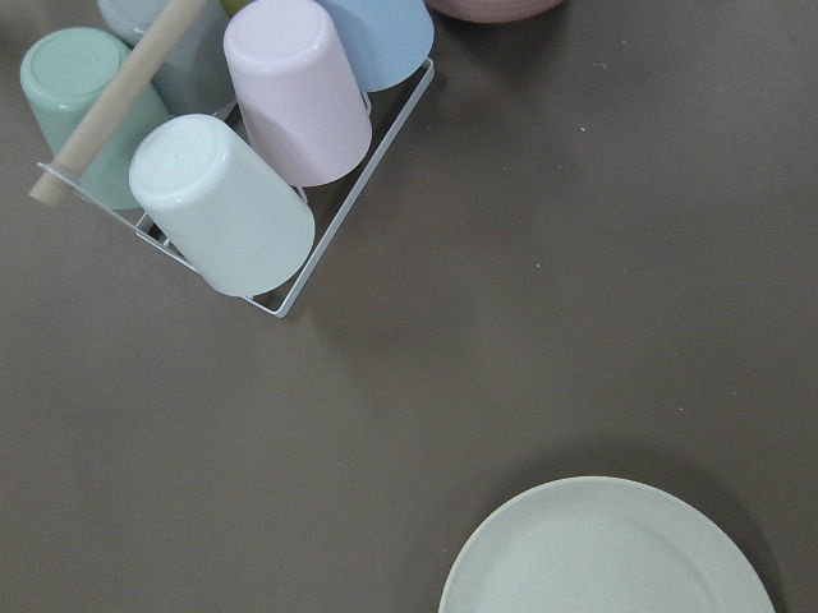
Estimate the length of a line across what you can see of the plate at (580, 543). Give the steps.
Actual size ≈ 16.2 cm
Opposite edges: (465, 544), (734, 544)
Size in the image = 734 - 465 = 269 px
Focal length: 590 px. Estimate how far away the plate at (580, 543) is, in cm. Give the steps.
Distance from the camera = focal length · actual size / size in the image = 590 · 16.2 / 269 = 35.5 cm
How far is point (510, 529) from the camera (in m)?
0.378
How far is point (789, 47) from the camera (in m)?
0.443
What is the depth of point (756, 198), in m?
0.421
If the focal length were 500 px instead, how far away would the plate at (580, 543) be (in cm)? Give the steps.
Distance from the camera = focal length · actual size / size in the image = 500 · 16.2 / 269 = 30.1 cm
